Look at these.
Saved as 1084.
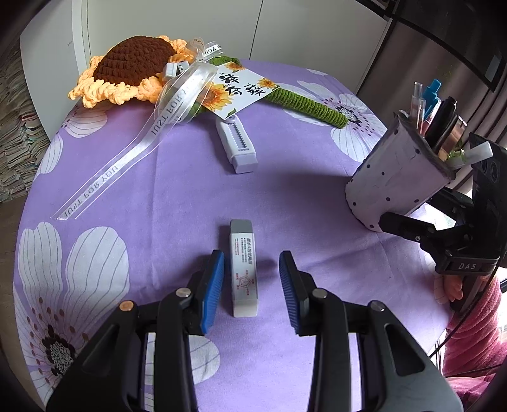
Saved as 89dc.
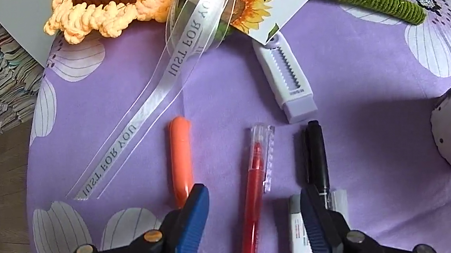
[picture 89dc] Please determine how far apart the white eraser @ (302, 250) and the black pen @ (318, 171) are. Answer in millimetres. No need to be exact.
Around 48 millimeters, point to point.
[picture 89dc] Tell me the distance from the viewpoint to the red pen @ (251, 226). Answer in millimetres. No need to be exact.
134 millimeters, roughly.
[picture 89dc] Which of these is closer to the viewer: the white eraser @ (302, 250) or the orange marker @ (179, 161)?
I'd say the white eraser.
